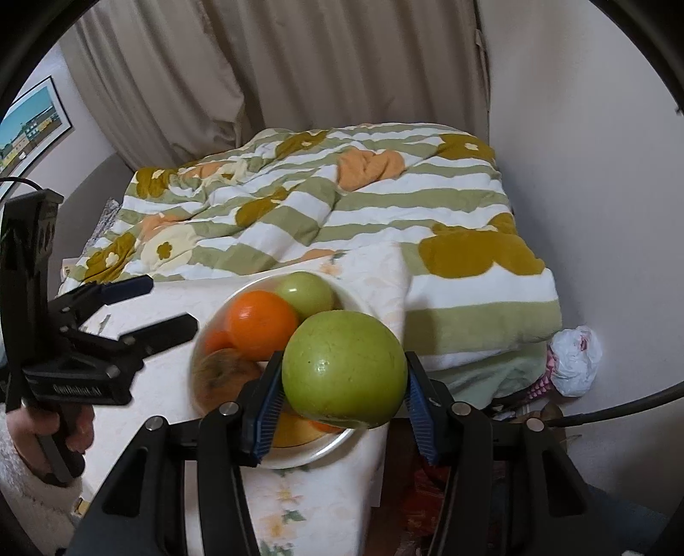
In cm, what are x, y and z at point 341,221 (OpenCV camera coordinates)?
(-0.2, -18.1, 65.6)

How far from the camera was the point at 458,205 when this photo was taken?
0.58m

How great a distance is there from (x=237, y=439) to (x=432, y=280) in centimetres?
39.1

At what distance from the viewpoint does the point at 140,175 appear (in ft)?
2.94

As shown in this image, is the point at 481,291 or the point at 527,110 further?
the point at 527,110

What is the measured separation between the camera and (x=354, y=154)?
74.8 cm

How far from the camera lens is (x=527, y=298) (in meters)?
0.33

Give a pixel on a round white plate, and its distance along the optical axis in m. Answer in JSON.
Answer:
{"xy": [313, 451], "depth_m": 0.175}

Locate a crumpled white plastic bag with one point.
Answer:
(575, 359)

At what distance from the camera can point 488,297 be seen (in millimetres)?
353

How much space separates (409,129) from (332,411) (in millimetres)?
1097

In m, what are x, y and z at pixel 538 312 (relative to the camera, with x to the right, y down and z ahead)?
(0.298, 0.029, 0.317)

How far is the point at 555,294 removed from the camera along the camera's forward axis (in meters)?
0.31

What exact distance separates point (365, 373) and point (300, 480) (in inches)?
6.93

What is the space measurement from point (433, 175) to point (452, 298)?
448mm

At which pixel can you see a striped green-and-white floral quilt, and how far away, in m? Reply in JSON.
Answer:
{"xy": [325, 210], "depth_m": 0.674}

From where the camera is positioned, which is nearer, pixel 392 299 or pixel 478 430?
pixel 478 430

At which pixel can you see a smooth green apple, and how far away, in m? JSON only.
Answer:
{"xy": [306, 293], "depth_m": 0.231}

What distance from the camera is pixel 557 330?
1.026 ft

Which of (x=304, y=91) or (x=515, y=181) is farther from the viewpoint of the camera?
(x=304, y=91)

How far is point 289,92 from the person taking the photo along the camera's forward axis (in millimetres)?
978
